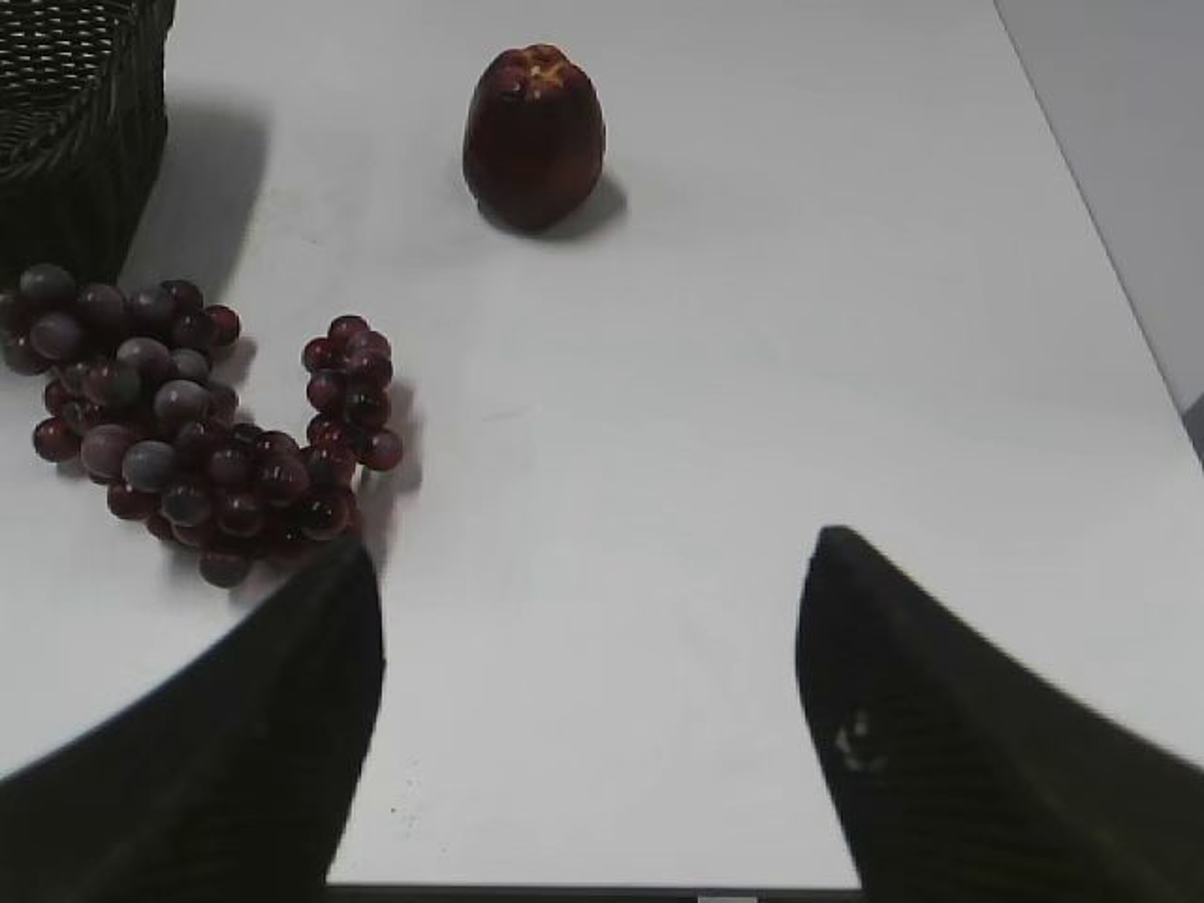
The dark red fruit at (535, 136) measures 7.4 cm across.
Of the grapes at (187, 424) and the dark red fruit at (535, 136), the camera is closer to the grapes.
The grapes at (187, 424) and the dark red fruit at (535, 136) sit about 22.1 cm from each other.
